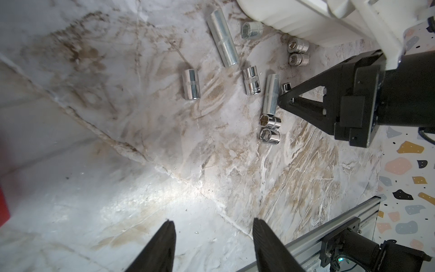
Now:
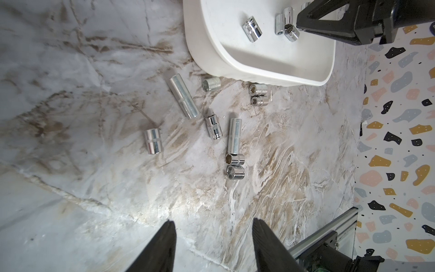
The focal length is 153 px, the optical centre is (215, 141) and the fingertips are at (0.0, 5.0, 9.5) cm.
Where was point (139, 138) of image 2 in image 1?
[176, 82]
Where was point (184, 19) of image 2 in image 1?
out of view
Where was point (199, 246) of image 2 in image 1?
[229, 212]
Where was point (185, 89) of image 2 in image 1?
[226, 28]
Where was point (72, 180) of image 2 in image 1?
[107, 119]
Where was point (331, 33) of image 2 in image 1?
out of view
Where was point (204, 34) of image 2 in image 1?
out of view
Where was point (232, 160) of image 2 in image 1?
[268, 121]
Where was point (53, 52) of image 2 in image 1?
out of view
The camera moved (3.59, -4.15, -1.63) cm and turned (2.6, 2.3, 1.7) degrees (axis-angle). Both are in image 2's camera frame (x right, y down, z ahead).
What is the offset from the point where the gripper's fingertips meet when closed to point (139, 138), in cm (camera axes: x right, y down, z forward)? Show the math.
In image 1: (176, 82)
Lens distortion: small, but non-square pixels can throw off triangulation
Depth: about 16.4 cm
Right of the camera = (x - centre x) * depth / focal length = (139 - 215) * 16.4 / 153 = -8.1 cm
Down from the camera = (y - centre y) * depth / focal length = (138 - 141) * 16.4 / 153 = -0.3 cm
From the fingertips = (right, down, depth) - fingertips = (-8.1, -0.3, 16.4) - (0.0, 5.0, 9.5) = (-8.1, -5.3, 6.9) cm
Would closing now pinch that exact spot? no
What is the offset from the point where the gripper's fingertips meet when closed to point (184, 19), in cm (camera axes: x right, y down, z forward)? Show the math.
In image 1: out of view, so can't triangulate
Depth: about 16.5 cm
Right of the camera: about -3.3 cm
Down from the camera: about -12.4 cm
From the fingertips = (right, down, depth) - fingertips = (-3.3, -12.4, 16.5) - (0.0, 5.0, 9.5) = (-3.3, -17.4, 7.0) cm
Would closing now pinch that exact spot? no
